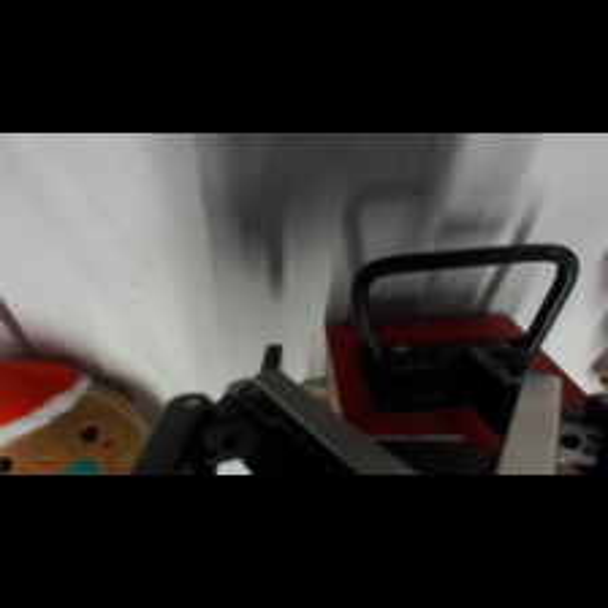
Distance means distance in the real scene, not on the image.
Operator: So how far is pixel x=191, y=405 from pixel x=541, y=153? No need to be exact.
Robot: 8 inches
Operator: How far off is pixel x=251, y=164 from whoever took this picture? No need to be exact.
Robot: 6 inches
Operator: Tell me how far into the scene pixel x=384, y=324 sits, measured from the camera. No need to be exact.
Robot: 9 inches
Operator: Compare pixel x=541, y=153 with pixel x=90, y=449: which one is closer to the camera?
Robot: Pixel x=541, y=153
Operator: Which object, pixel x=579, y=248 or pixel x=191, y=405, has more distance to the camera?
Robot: Pixel x=579, y=248
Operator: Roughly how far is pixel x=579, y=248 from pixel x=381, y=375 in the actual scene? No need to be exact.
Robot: 6 inches
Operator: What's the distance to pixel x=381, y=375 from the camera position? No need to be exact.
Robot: 7 inches
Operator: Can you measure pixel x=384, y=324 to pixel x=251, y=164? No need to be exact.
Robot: 5 inches
